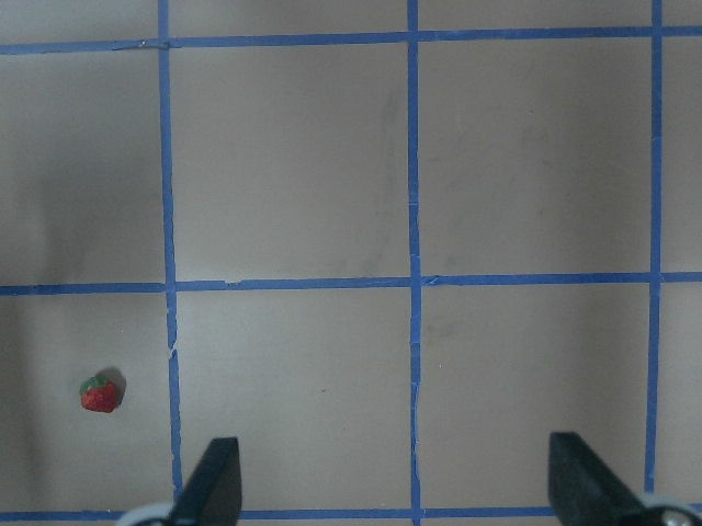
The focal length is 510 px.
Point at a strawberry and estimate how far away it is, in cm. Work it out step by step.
Location: (99, 391)
Endpoints: (99, 375), (99, 411)
Apparent size = 411 − 375 = 36 px
Real size ≈ 3.5 cm
Depth = focal length × real size ÷ apparent size = 510 × 3.5 ÷ 36 = 49.6 cm
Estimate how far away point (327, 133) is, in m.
0.491
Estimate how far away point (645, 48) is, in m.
0.481
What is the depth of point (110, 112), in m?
0.491
